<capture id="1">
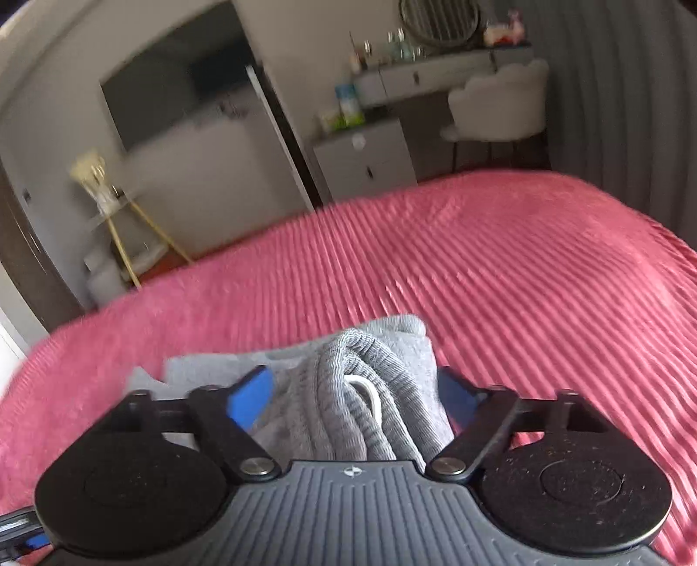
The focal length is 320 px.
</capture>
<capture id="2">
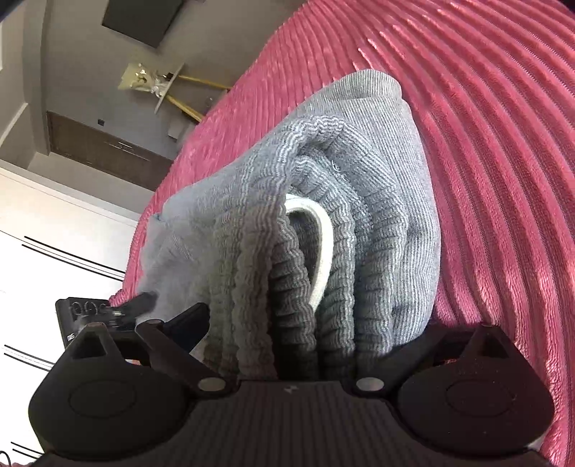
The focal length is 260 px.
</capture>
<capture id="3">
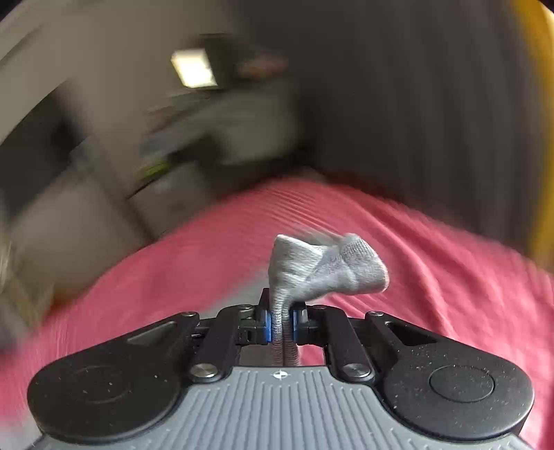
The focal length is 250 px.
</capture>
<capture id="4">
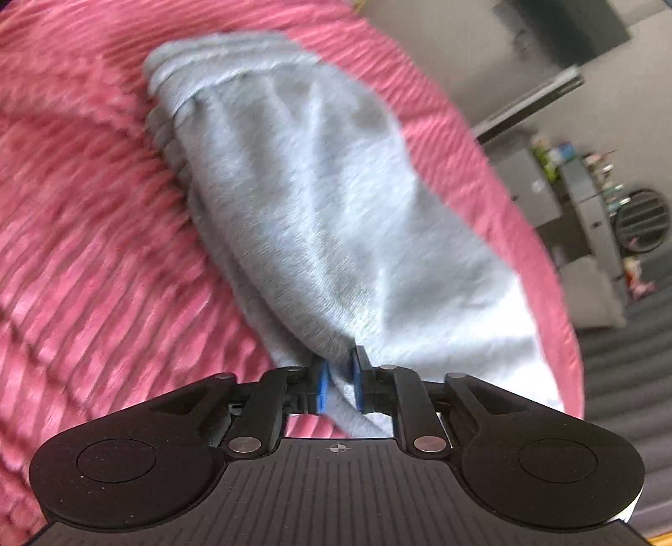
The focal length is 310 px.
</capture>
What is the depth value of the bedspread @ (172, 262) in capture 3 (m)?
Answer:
0.47
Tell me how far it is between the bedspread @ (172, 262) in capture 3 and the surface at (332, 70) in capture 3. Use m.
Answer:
1.06
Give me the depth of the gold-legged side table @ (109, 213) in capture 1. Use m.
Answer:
1.50
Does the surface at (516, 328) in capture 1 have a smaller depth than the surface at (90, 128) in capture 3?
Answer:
yes
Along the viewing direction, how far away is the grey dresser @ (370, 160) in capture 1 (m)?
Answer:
1.36
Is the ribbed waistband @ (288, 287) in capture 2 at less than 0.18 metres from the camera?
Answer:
yes
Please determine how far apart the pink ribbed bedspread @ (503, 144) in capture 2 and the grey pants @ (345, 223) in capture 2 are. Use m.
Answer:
0.08
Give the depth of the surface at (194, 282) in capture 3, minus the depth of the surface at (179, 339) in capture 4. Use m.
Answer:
0.24
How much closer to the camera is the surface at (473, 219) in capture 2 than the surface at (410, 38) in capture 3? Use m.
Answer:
0.48
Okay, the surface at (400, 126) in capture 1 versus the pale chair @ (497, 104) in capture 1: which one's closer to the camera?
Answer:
pale chair @ (497, 104) in capture 1
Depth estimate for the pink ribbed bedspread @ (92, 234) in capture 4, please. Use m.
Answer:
0.13
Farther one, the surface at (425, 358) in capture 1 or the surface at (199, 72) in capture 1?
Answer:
surface at (199, 72) in capture 1
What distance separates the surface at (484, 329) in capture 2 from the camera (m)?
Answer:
0.07
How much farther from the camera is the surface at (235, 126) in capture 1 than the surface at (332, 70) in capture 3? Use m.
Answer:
0.61
